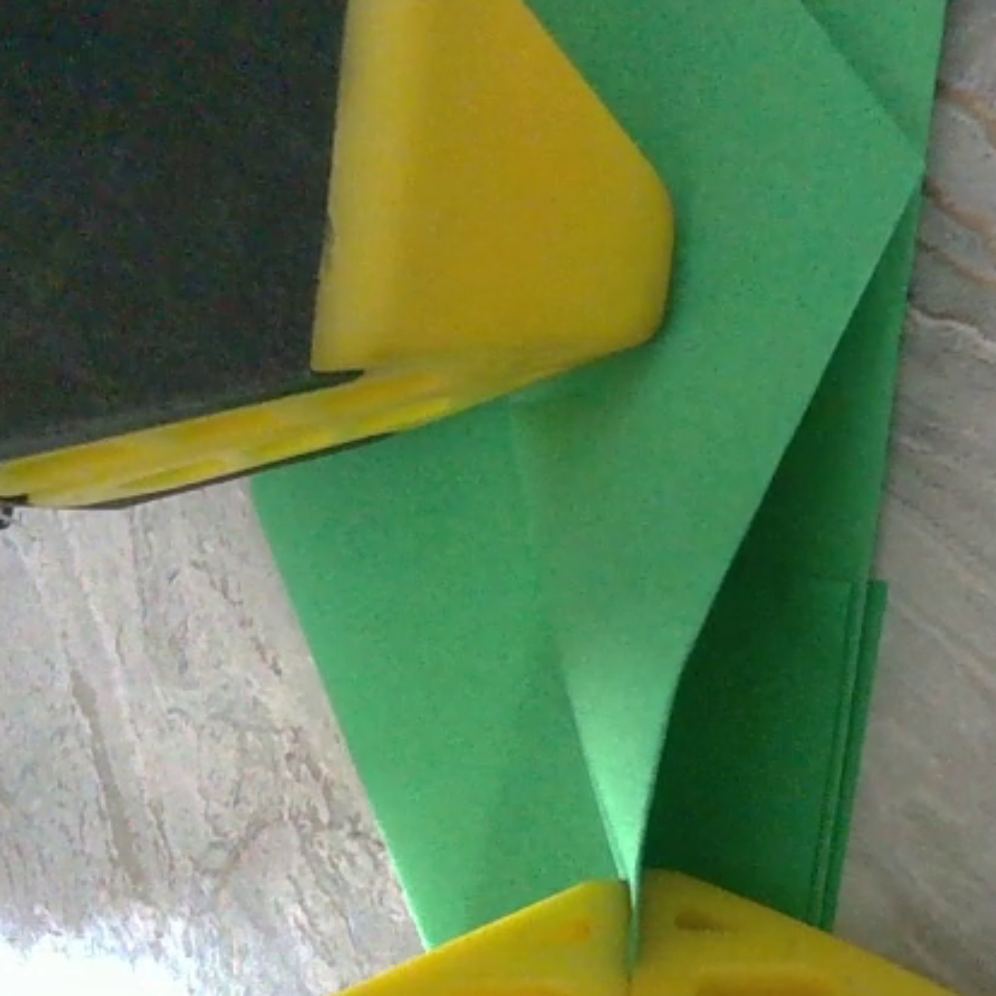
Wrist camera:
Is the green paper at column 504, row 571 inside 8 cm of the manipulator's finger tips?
yes
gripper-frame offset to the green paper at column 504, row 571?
left 1.5 cm, then up 2.3 cm, then forward 3.4 cm
